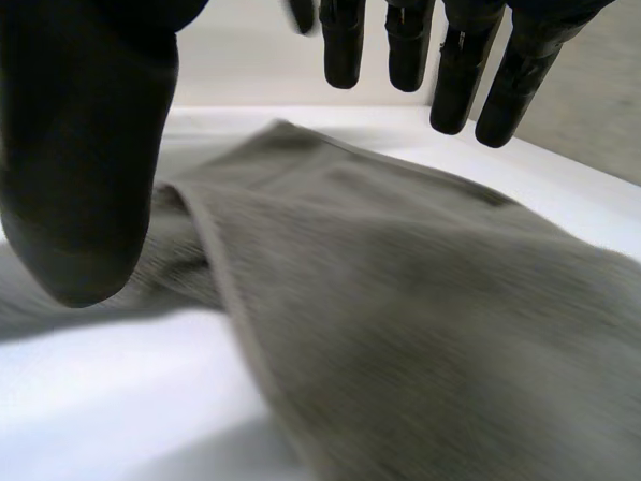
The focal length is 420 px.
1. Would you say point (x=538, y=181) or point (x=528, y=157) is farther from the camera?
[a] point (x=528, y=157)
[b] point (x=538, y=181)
[a]
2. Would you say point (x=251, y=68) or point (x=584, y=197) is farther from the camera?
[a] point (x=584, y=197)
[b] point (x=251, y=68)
[b]
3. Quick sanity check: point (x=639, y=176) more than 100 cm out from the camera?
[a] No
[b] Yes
[a]
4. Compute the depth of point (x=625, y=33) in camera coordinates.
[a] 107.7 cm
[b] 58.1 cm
[b]
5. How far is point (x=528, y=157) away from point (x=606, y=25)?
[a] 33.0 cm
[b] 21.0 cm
[b]
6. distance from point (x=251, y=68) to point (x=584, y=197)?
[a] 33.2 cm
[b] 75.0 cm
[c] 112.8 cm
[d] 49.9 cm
[d]
